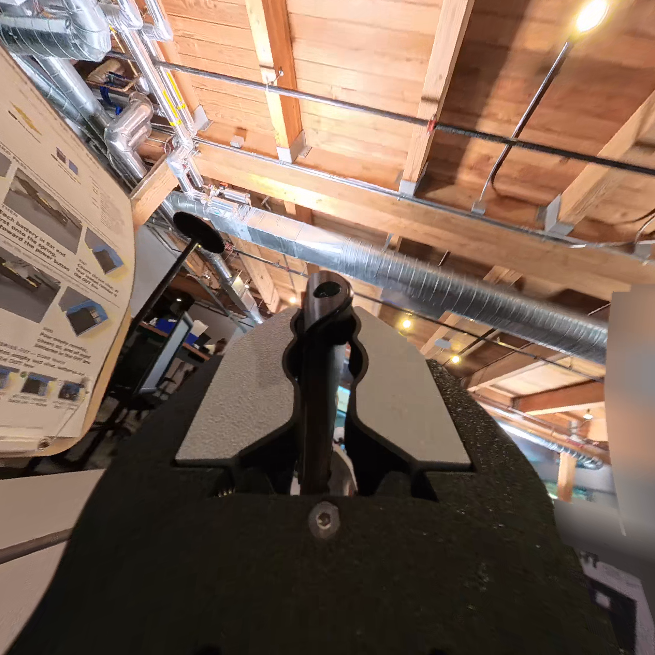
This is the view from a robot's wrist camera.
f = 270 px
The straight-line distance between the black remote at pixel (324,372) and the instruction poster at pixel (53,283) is fifteen inches.
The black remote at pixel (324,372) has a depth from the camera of five inches.
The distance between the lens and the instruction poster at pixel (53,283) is thirteen inches.
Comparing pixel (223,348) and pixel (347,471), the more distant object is pixel (223,348).
